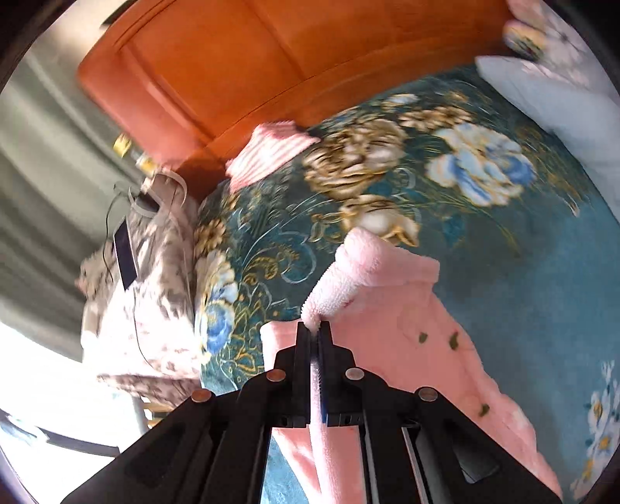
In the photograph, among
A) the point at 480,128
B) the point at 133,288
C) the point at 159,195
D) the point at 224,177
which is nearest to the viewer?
the point at 480,128

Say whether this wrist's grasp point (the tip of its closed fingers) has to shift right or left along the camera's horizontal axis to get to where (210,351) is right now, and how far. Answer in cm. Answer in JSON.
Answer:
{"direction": "left", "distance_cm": 16.1}

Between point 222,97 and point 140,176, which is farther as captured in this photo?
point 140,176

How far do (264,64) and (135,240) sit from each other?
52.9 centimetres

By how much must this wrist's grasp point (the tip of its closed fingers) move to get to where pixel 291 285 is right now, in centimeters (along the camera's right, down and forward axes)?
(-2.7, -1.0, 20.9)

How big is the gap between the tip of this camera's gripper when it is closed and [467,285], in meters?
0.21

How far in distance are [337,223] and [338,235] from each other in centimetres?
2.2

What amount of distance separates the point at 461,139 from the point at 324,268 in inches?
13.44

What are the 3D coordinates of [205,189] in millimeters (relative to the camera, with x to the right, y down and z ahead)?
(-287, -215, 592)

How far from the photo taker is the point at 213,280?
0.41 metres

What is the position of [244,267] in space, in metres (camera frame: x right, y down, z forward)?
(-0.108, 0.002, 0.389)

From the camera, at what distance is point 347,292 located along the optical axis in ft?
0.40

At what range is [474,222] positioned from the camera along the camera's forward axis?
0.26 m

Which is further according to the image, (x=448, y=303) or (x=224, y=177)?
(x=224, y=177)

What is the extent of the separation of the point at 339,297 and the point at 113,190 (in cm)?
91.2

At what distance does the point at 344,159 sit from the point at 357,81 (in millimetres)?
275

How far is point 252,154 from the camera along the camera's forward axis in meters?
0.50

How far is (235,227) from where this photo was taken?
0.45 metres

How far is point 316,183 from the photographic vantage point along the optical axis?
0.41 m

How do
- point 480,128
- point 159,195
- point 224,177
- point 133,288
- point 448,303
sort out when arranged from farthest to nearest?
point 224,177
point 159,195
point 133,288
point 480,128
point 448,303

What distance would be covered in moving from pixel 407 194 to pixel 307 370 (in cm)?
31.8

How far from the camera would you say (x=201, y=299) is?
40.6 centimetres

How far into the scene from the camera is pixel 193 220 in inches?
21.49

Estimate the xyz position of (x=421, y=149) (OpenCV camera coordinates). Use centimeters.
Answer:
(19.7, -20.5, 34.8)

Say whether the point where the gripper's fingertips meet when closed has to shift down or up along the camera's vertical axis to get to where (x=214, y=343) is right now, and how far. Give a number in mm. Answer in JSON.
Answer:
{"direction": "down", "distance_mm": 86}

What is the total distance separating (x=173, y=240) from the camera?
1.445ft

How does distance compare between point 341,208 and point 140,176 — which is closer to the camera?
point 341,208
